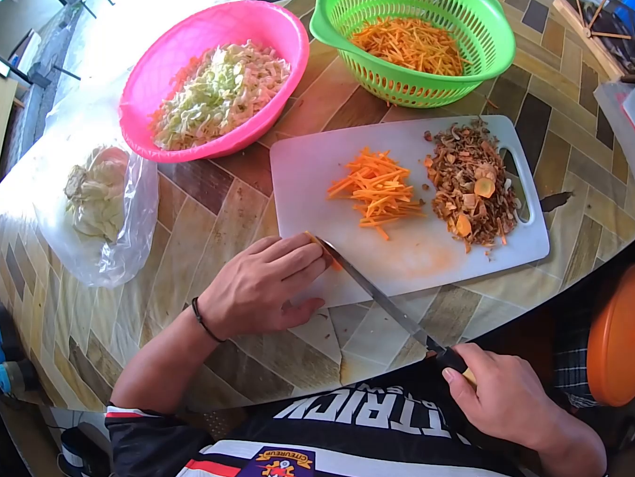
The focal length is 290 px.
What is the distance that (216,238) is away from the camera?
1.093ft

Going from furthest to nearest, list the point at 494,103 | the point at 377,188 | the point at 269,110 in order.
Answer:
the point at 494,103 → the point at 377,188 → the point at 269,110

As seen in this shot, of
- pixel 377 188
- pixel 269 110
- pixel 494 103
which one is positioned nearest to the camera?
pixel 269 110

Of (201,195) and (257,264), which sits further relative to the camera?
(201,195)

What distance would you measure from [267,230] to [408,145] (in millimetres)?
195

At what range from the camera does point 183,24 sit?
0.961 feet

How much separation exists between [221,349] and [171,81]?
37.7 centimetres

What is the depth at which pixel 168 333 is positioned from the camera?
25.9 centimetres

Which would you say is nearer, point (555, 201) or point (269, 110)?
point (269, 110)

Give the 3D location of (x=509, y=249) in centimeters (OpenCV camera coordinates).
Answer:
(22.8, 1.4, 29.1)

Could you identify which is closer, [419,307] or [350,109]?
[419,307]

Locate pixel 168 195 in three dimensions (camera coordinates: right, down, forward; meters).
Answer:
(-0.201, -0.057, 0.349)

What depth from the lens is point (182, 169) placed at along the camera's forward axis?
353mm

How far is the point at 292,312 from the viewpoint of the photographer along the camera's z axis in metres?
0.287

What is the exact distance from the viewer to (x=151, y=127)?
0.309 metres

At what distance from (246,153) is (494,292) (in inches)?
13.73

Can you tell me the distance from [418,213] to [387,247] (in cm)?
5.2

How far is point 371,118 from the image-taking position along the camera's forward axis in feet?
1.113

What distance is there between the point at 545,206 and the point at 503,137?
0.367ft

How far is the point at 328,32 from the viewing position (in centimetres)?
22.2

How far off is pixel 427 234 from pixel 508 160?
16.7 centimetres

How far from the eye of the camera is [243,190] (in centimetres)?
33.8

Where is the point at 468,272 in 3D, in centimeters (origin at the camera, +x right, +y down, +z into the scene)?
(17.0, 4.0, 29.5)
